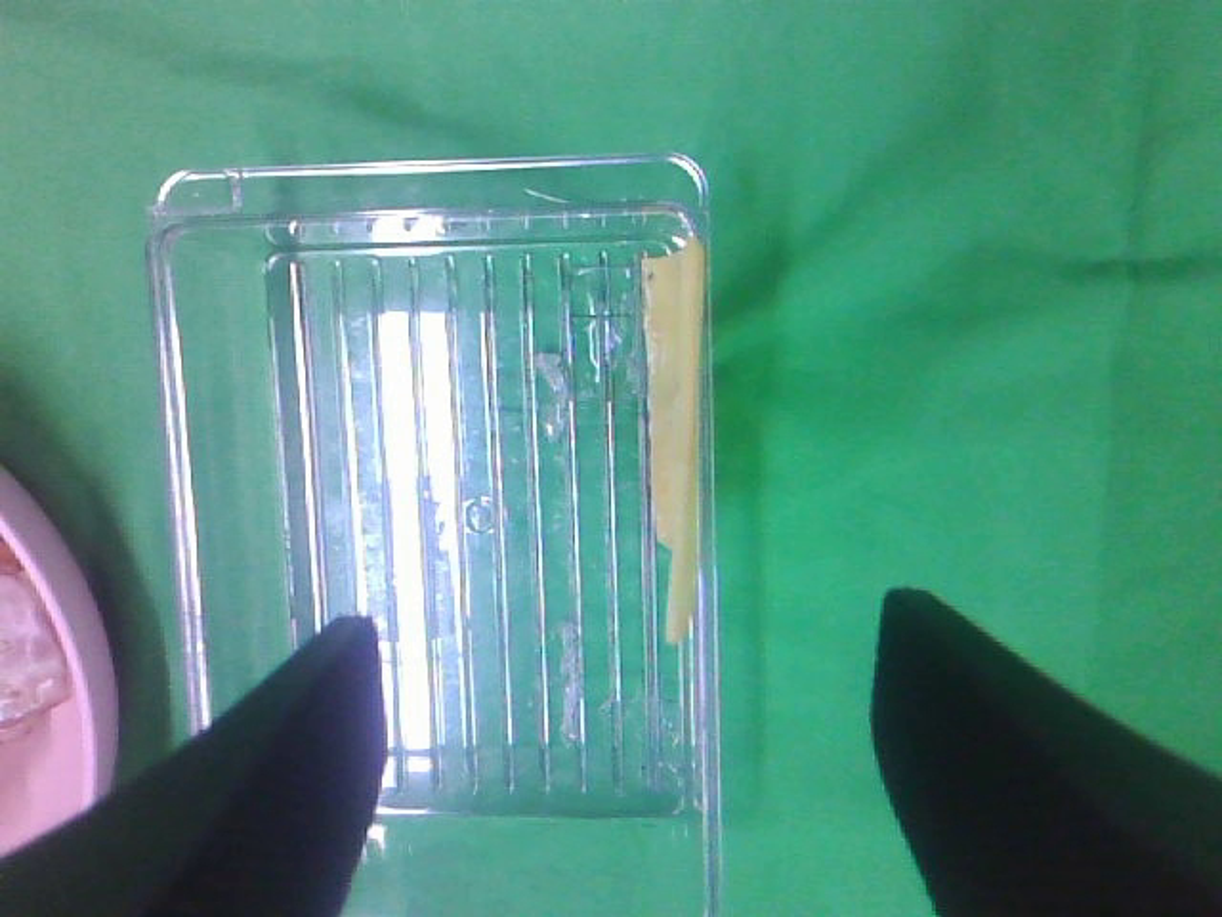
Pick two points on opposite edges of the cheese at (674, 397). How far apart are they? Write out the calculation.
Actual size ~ 11.4 cm
Endpoints: (674, 253), (674, 642)
Apparent size = 642 - 253 = 389 px
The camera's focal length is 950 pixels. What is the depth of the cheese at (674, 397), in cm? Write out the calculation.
Distance from the camera = focal length * actual size / apparent size = 950 * 11.4 / 389 = 27.8 cm
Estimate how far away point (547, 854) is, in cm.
29.6
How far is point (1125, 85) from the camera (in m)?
0.258
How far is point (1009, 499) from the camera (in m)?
0.273
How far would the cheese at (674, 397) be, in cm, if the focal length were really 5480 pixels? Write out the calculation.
Distance from the camera = focal length * actual size / apparent size = 5480 * 11.4 / 389 = 160.6 cm
